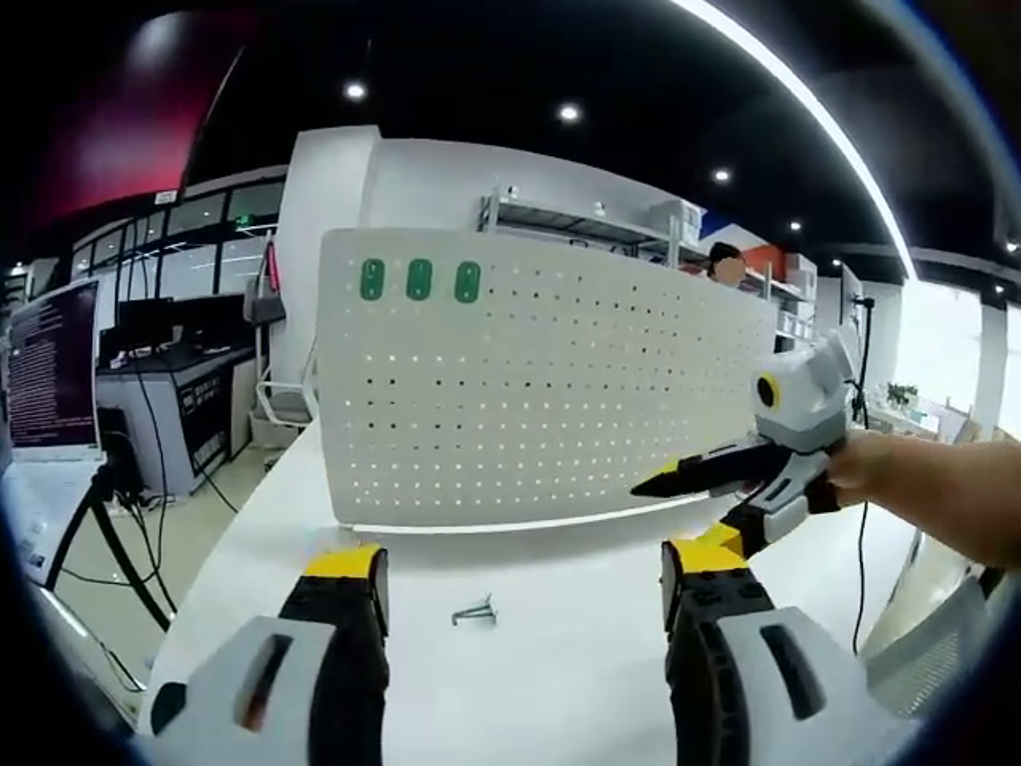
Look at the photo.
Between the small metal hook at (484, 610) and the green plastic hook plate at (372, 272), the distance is 14.6 inches.
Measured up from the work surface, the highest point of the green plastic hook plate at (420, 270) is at 13.0 inches.
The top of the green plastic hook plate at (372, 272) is 13.0 inches above the work surface.
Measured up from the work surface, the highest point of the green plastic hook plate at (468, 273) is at 13.0 inches.
